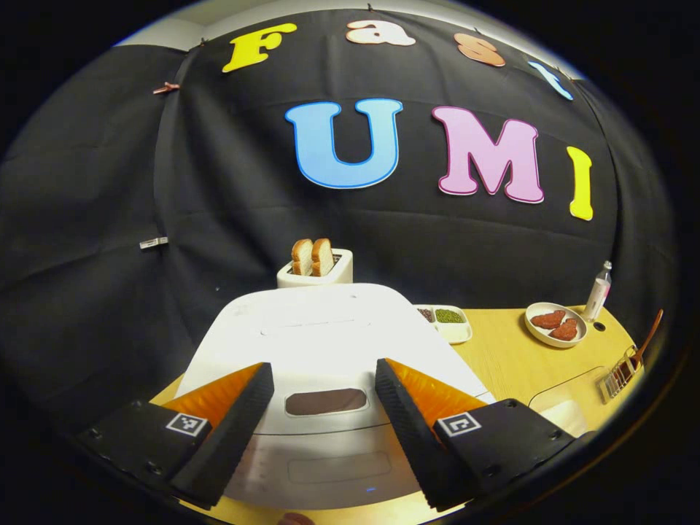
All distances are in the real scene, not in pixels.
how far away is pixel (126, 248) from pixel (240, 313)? 61.2 cm
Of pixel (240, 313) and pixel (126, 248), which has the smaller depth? pixel (240, 313)
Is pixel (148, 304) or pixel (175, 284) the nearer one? pixel (148, 304)
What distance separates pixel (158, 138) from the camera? 50.2 cm
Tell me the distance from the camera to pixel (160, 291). 60.8 cm
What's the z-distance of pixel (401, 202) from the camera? 58.9 cm
